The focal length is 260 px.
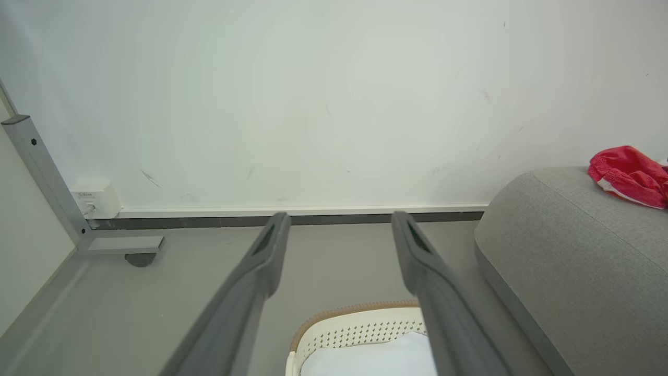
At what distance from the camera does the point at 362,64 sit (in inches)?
23.55

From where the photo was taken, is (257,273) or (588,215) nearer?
(257,273)

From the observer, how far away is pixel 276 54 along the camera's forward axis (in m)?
0.562

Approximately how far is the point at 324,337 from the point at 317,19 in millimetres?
639

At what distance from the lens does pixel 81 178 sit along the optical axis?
0.649 m

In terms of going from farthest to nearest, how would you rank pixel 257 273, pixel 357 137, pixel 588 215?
pixel 357 137, pixel 588 215, pixel 257 273

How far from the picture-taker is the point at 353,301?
2.062 ft

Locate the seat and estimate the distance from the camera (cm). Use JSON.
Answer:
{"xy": [573, 261], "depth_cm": 43.2}

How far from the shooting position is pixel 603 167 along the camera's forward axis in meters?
0.495

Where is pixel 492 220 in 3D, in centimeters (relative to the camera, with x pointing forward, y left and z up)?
(62.2, -39.0, -5.2)

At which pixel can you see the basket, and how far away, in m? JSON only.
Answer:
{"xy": [355, 329], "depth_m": 0.469}

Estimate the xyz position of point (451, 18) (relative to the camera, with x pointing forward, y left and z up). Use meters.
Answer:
(0.567, -0.268, 0.414)

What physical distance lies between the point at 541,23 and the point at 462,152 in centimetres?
36.1

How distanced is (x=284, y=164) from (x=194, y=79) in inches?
11.39

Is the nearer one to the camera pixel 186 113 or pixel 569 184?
pixel 569 184

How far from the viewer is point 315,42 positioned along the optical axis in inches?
21.97

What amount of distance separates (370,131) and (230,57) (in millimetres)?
378

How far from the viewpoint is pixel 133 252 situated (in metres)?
0.611

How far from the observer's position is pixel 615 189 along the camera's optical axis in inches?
17.26
